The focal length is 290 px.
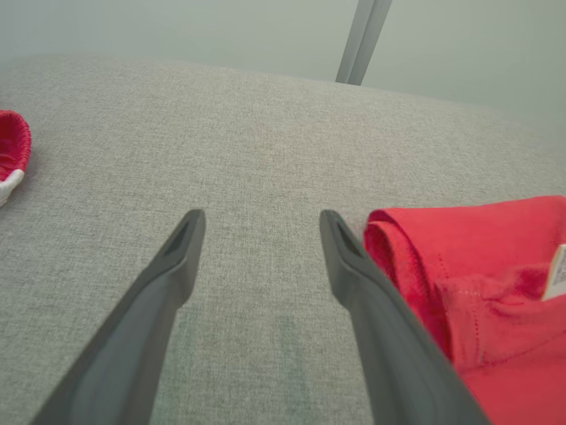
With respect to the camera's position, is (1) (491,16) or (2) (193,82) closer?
(2) (193,82)

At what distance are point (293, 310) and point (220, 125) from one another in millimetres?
165

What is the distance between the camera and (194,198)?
0.181 meters

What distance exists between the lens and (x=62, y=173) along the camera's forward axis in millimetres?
173

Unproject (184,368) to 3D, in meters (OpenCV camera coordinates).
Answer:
(-0.042, 0.067, 0.122)

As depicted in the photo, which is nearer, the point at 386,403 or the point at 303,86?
the point at 386,403

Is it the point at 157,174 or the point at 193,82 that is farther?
the point at 193,82

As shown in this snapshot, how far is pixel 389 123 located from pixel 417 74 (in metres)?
0.515

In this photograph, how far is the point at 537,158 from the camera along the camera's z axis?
1.014 feet

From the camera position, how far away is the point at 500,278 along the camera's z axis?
0.528 feet

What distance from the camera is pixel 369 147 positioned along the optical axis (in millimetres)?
258

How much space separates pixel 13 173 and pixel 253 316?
0.519ft

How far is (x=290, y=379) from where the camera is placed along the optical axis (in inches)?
5.07

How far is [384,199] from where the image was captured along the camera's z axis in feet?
0.704

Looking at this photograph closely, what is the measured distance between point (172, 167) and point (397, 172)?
17.3 cm

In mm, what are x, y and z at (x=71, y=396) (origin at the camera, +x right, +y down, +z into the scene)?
(-39, 34, 50)

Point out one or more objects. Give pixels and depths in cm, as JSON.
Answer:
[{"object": "red garment", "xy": [513, 307], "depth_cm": 15.2}]

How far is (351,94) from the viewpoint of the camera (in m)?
0.335
